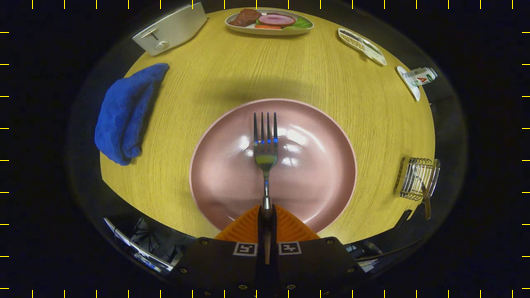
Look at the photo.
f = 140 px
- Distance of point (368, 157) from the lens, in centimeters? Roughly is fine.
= 18
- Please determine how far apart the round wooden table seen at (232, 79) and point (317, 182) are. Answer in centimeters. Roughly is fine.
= 20
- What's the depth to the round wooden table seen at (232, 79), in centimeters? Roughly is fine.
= 16
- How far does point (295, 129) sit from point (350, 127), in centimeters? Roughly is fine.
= 9
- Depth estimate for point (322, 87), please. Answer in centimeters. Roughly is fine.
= 17
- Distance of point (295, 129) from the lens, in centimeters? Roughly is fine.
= 16
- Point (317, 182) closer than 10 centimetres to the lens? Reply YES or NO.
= NO
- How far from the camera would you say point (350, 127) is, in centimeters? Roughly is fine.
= 18
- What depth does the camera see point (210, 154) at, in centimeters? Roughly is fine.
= 15
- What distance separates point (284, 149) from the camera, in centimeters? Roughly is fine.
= 16
